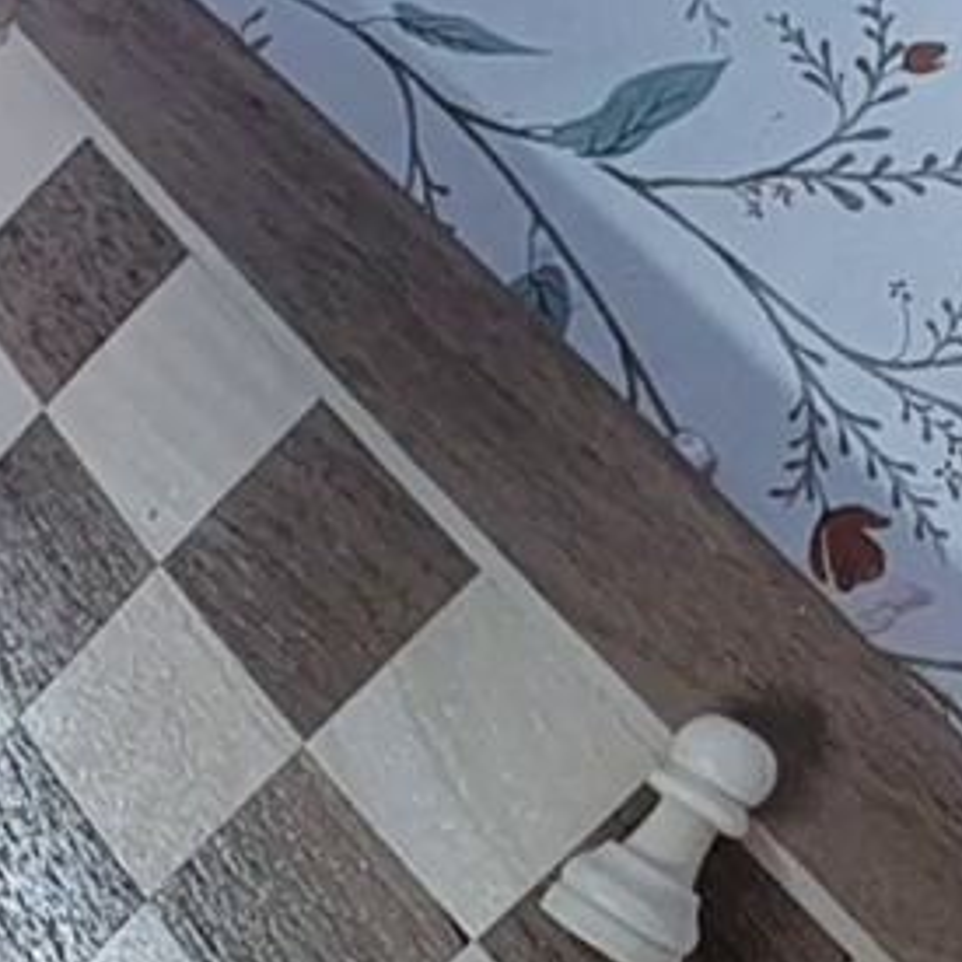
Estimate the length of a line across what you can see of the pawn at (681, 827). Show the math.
Real size ≈ 2.8 cm
Edge pixels: (601, 948), (747, 730)
Size in pixels = √((747 - 601)² + (948 - 730)²) = 262 px
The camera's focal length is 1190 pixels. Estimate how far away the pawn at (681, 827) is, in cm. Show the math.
Depth = focal length · real size / size in pixels = 1190 · 2.8 / 262 = 12.7 cm
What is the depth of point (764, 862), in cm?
12.7
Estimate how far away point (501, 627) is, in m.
0.14
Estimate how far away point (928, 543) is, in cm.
15.4
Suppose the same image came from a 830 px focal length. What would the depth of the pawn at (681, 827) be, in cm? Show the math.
Depth = focal length · real size / size in pixels = 830 · 2.8 / 262 = 8.9 cm
